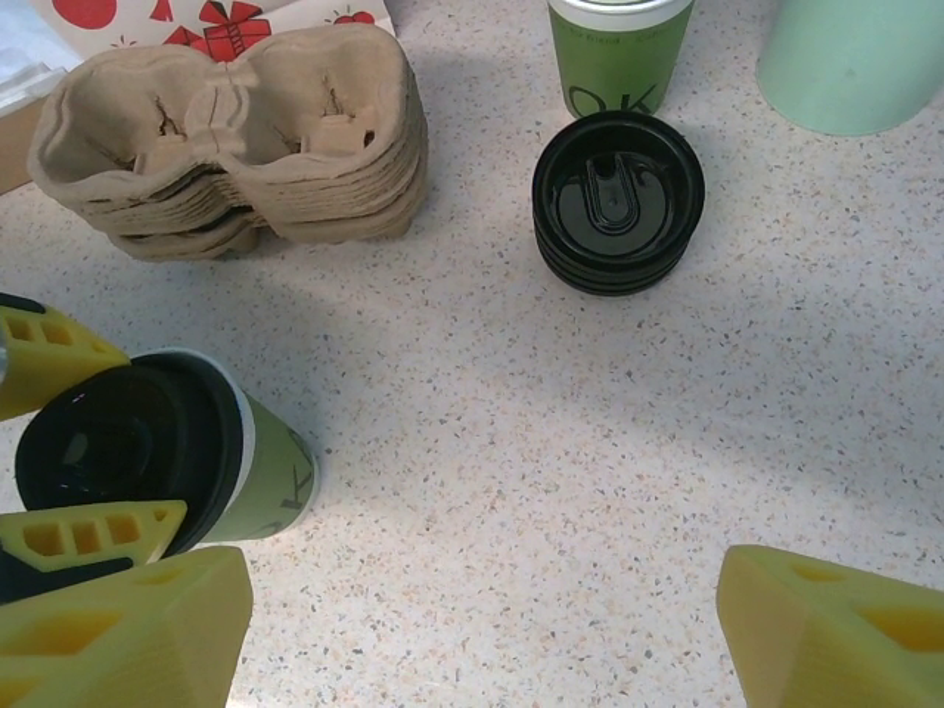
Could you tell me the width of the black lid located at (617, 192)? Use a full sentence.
The black lid located at (617, 192) has a width of 8.8 cm.
